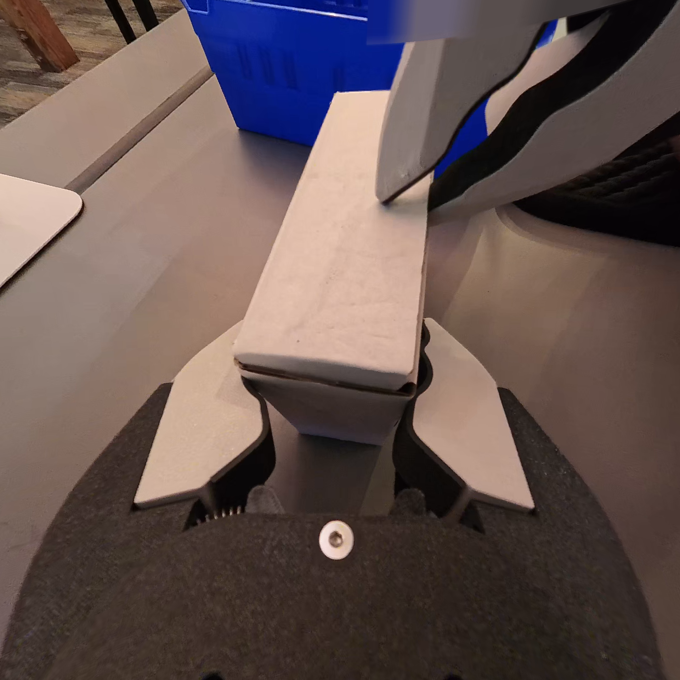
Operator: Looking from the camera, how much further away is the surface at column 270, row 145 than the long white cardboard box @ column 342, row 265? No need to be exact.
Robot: Around 9 inches.
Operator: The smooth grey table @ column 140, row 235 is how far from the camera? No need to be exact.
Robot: Around 10 inches.
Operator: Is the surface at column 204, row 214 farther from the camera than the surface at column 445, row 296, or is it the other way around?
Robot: The surface at column 204, row 214.
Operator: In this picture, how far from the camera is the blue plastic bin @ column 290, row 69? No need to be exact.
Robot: Around 10 inches.
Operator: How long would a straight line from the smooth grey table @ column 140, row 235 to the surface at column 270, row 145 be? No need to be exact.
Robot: Around 6 inches.
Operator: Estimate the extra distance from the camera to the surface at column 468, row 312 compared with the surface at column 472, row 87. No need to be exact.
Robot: Around 6 inches.
